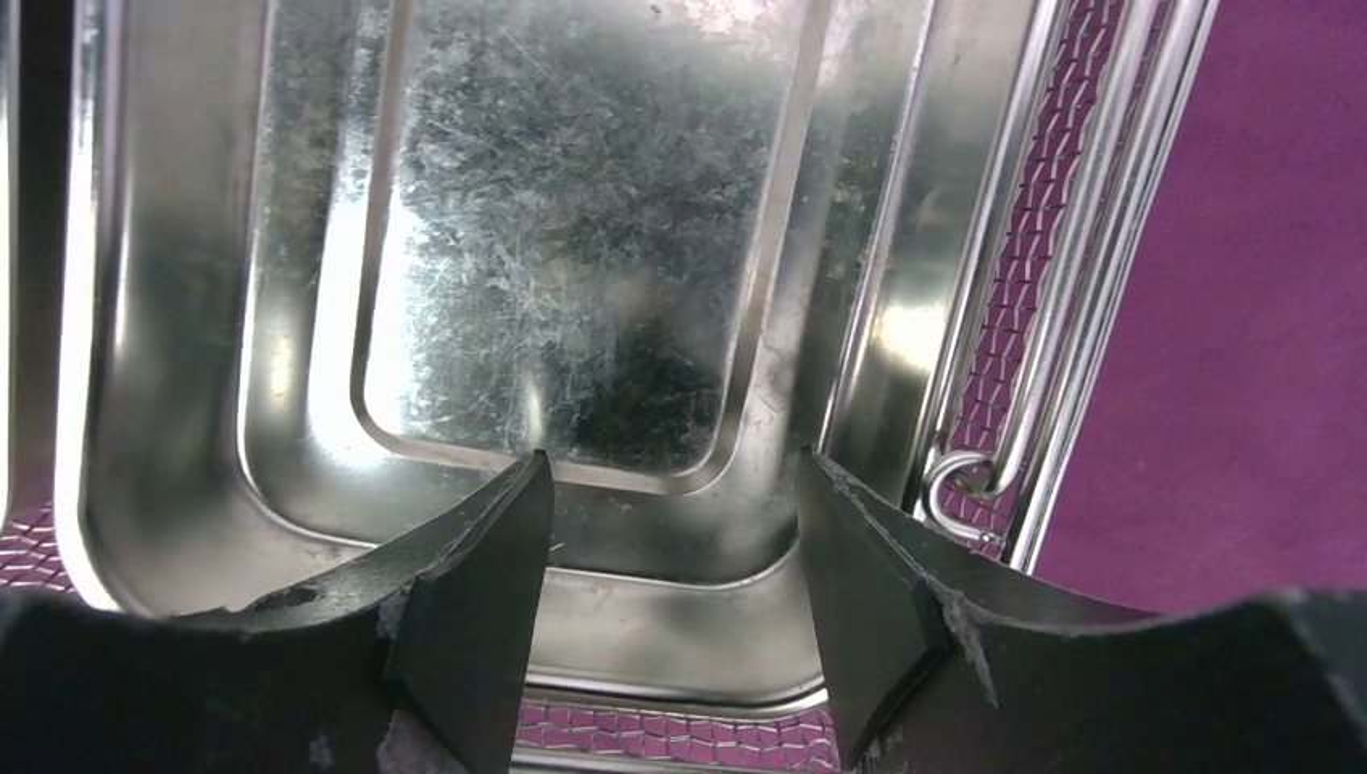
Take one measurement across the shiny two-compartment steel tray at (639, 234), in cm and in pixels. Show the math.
True span ≈ 18.2 cm
Edge pixels: (62, 379), (1088, 379)
Apparent span = 1088 - 62 = 1026 px
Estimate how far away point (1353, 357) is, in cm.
20.8
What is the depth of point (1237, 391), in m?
0.205
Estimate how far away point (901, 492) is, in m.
0.135
